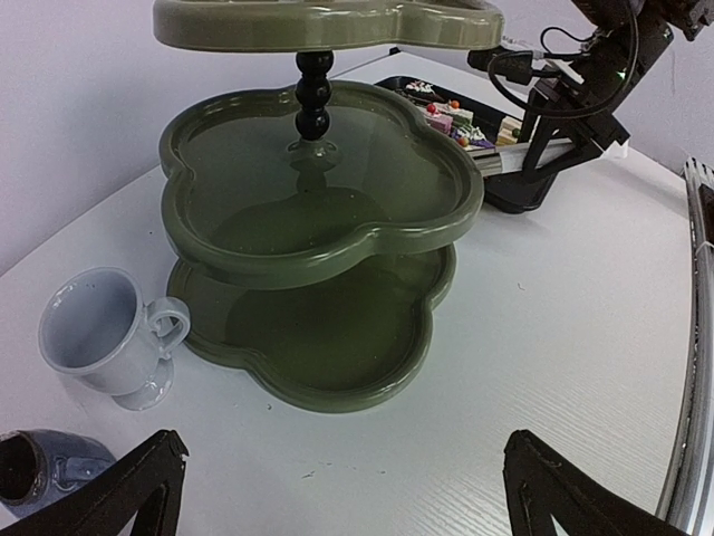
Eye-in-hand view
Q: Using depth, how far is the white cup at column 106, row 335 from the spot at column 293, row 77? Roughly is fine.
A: About 0.55 m
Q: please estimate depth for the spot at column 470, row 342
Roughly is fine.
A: About 0.32 m
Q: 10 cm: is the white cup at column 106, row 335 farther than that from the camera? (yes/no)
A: Yes
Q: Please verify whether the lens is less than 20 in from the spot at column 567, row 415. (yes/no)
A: Yes
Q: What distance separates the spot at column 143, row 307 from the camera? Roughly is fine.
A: About 0.23 m
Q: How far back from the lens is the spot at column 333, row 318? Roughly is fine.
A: About 0.33 m
